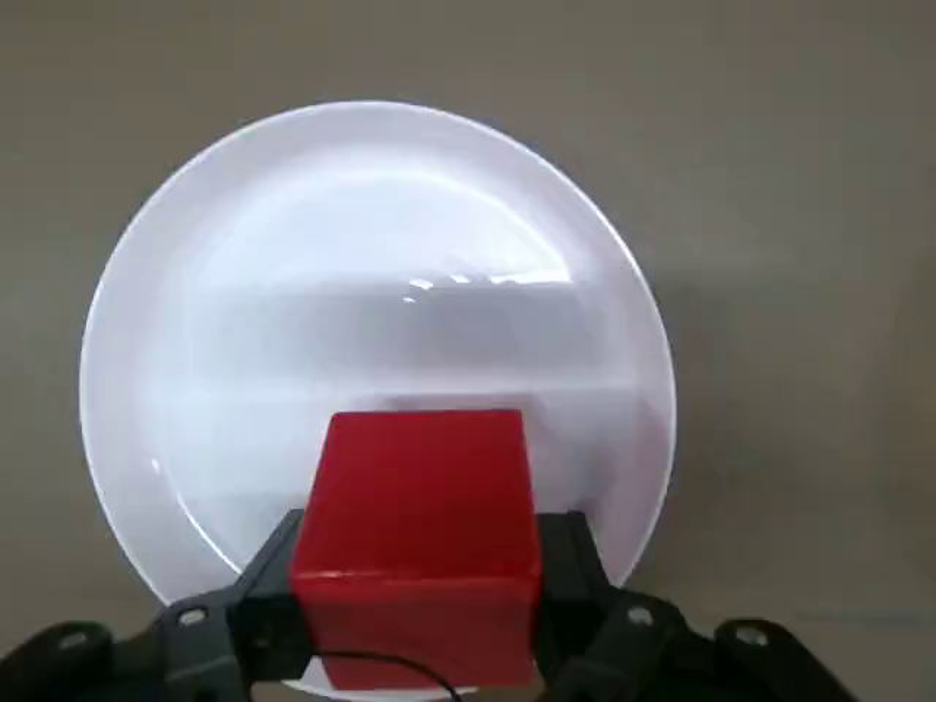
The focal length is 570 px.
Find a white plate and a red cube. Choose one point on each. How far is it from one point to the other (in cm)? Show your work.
White plate: at (353, 255), depth ≈ 18.0 cm
Red cube: at (417, 569), depth ≈ 10.7 cm
Difference across the image ≈ 7.8 cm
Depth difference = 18.0 - 10.7 = 7.3 cm
Distance = sqrt(difference across the image^2 + depth difference^2) = sqrt(7.8^2 + 7.3^2) = 10.7 cm
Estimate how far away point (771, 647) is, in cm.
9.0
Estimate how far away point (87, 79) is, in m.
0.188
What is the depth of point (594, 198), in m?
0.176
